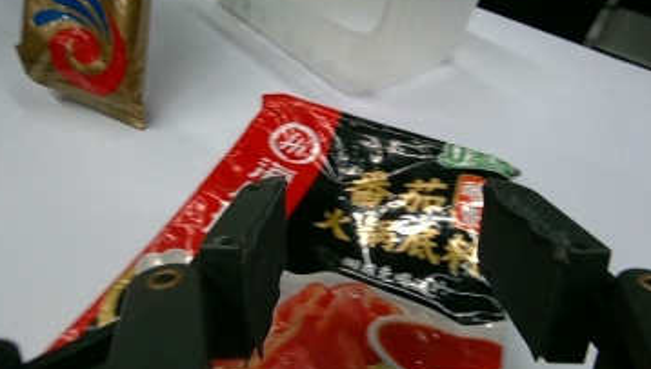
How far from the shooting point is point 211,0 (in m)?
0.39

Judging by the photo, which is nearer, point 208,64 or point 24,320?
point 24,320

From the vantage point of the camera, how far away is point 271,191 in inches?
3.61

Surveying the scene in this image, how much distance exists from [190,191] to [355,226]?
0.10m

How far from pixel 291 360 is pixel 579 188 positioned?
0.21 metres

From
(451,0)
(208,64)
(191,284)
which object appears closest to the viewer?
(191,284)

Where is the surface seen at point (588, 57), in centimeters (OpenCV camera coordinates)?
(25.3, -12.3, 36.4)

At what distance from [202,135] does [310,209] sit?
0.11 metres

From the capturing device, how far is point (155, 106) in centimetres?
27.0

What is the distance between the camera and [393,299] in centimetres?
15.3

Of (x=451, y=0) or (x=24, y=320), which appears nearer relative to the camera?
(x=24, y=320)

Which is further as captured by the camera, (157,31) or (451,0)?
(157,31)

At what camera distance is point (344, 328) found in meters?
0.14

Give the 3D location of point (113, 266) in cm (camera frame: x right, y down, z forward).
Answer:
(-9.7, 3.8, 18.6)

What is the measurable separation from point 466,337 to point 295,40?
0.806 ft

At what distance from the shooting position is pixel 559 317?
7.0 cm

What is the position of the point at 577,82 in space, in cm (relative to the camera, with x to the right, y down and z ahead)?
(21.9, -8.8, 32.9)

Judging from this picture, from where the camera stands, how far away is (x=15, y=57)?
0.992 feet

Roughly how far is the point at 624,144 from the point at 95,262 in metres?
0.34

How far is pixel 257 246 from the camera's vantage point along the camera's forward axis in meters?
0.07

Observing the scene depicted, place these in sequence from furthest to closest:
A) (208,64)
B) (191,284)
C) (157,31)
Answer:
1. (157,31)
2. (208,64)
3. (191,284)

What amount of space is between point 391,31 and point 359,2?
5.26 inches

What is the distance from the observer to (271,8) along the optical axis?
1.011ft
